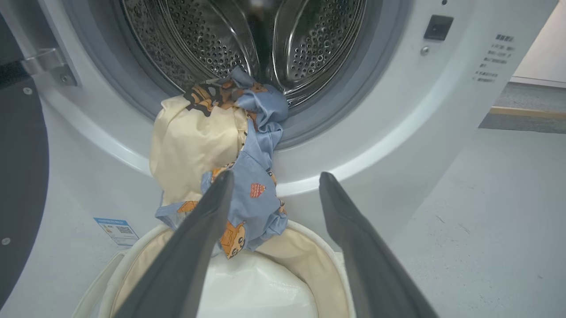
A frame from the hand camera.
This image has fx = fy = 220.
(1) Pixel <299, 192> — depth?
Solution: 33.4 cm.
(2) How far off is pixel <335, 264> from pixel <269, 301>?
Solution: 14.4 cm.
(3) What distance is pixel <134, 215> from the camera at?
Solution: 39.3 cm.
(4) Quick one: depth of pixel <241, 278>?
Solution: 36.6 cm.
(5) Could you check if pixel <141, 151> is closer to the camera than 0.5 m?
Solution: Yes.
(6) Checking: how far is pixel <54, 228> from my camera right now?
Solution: 54.3 cm.
